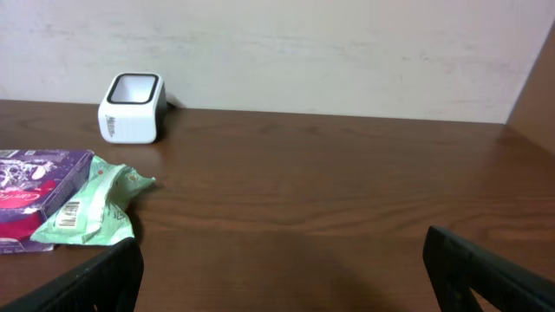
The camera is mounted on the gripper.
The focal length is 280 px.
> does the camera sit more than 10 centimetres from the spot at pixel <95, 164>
yes
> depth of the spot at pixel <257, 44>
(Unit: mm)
about 544 millimetres
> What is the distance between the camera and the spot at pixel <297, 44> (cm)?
about 54.5 centimetres
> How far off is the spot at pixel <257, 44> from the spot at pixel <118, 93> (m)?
about 0.265 metres
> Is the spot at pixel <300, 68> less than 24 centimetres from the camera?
no
